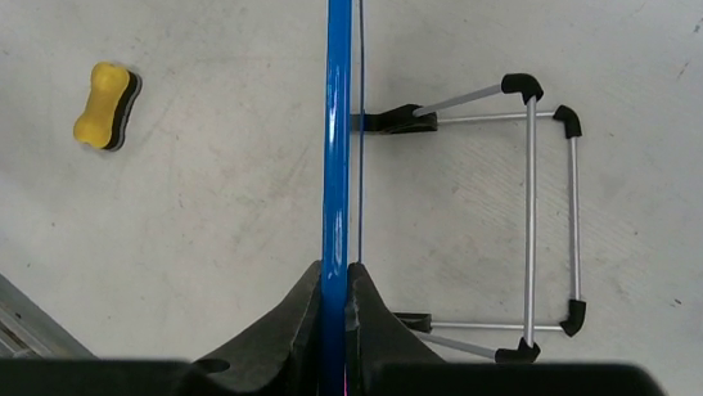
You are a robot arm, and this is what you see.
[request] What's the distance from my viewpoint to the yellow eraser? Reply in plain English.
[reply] About 16.6 in from the camera.
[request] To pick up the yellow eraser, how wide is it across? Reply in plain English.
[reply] Around 1.4 in, I'd say.
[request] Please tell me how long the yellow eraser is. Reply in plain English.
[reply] I'd guess 2.8 in.
